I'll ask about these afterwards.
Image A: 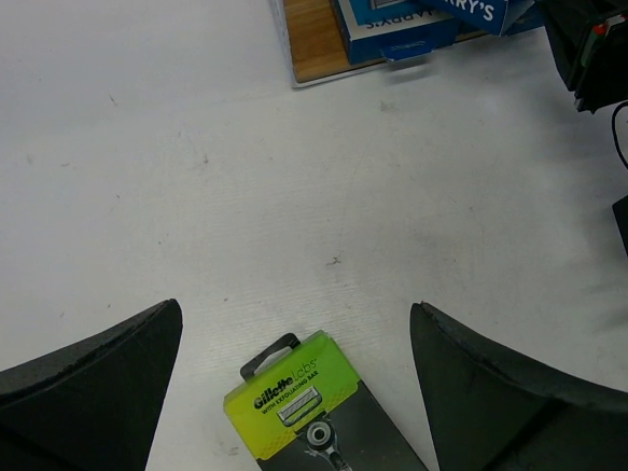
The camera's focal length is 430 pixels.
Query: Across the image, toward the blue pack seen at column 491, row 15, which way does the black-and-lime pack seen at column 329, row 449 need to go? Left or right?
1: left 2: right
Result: 2
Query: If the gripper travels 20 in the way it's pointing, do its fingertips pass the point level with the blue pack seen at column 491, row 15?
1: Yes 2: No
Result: 1
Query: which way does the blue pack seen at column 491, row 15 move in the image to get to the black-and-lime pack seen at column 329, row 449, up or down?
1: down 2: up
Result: 1
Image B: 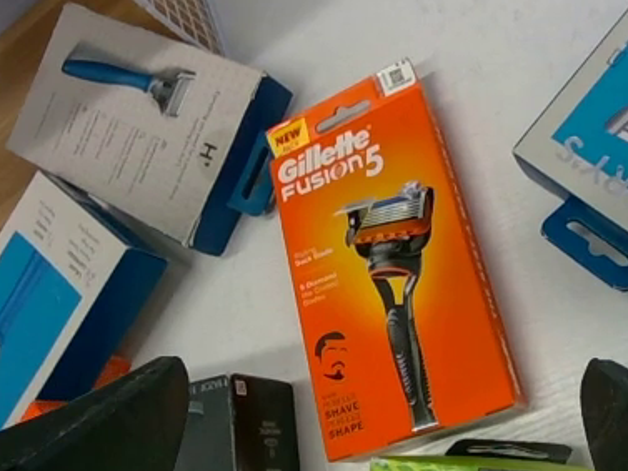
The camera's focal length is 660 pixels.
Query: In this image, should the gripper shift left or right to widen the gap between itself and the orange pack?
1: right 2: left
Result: 2
